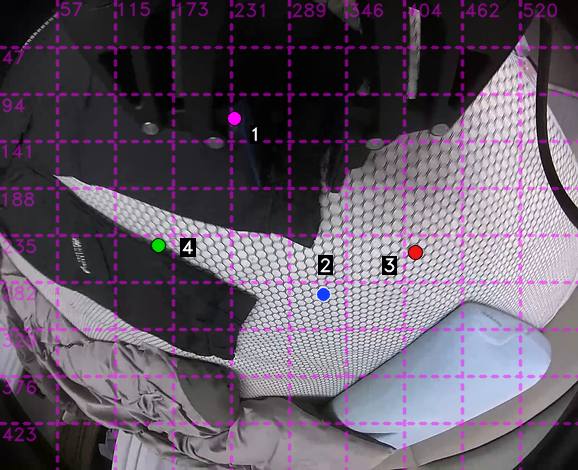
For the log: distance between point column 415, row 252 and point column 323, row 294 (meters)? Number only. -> 0.107
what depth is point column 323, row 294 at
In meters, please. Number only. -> 0.234
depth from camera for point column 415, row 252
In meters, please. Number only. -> 0.199
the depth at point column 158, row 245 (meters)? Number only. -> 0.201
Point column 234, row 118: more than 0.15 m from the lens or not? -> No.
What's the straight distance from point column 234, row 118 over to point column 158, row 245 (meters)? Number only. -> 0.188
